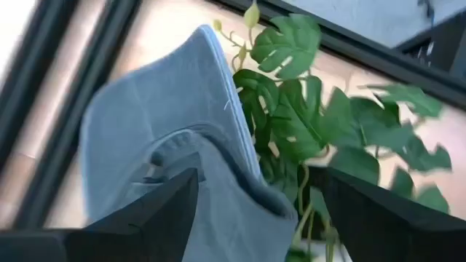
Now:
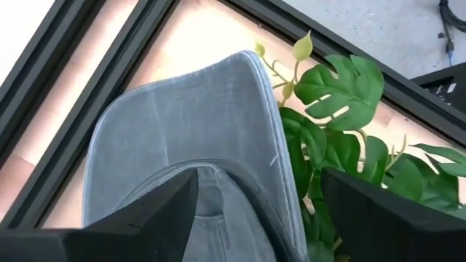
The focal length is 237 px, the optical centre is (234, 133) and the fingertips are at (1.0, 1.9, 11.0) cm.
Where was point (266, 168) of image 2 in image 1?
[225, 116]
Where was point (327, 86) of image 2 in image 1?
[274, 44]
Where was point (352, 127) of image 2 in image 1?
[296, 73]
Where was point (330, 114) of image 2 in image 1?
[278, 66]
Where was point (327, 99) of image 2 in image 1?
[274, 54]
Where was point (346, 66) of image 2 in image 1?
[288, 24]
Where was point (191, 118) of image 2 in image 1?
[168, 95]
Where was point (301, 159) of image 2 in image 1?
[261, 112]
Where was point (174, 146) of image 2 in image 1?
[155, 122]
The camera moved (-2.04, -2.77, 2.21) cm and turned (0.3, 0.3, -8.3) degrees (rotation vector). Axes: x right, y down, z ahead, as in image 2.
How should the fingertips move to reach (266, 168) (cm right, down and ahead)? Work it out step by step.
In image 1: (225, 116)
Lens distortion: small
Without the rotation = (225, 116) rotated by (-0.3, -0.3, 8.3) degrees = (226, 116)
Parallax in y = 116 - 168 = -52 px
Pixels from centre = 116 - 133 = -17 px
Depth = (focal length * move down - pixels from centre * move ahead) / parallax = (237 * (-2.77) - (-17) * 2.21) / (-52) = (-656.49 - (-37.57)) / (-52) = -618.92 / (-52) = 11.9 cm
Right of the camera = (x - centre x) * depth / focal length = (266 - 234) * 11.9 / 237 = 1.6 cm
Down from the camera = (y - centre y) * depth / focal length = (168 - 133) * 11.9 / 237 = 1.8 cm
From the fingertips = (right, down, depth) - fingertips = (1.6, 1.8, 11.9) - (1.0, 1.9, 11.0) = (0.6, -0.1, 0.9) cm
Would the fingertips close on that exact spot? maybe
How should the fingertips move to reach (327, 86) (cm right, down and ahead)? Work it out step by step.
In image 1: (274, 44)
Lens distortion: small
Without the rotation = (274, 44) rotated by (-0.3, -0.3, 8.3) degrees = (285, 52)
Parallax in x = 285 - 327 = -42 px
Pixels from centre = 285 - 234 = 51 px
Depth = (focal length * move right - pixels from centre * move ahead) / parallax = (237 * (-2.04) - 51 * 2.21) / (-42) = (-483.48 - 112.71) / (-42) = -596.19 / (-42) = 14.2 cm
Right of the camera = (x - centre x) * depth / focal length = (327 - 234) * 14.2 / 237 = 5.6 cm
Down from the camera = (y - centre y) * depth / focal length = (86 - 133) * 14.2 / 237 = -2.8 cm
From the fingertips = (right, down, depth) - fingertips = (5.6, -2.8, 14.2) - (1.0, 1.9, 11.0) = (4.6, -4.7, 3.2) cm
Would the fingertips close on that exact spot? no
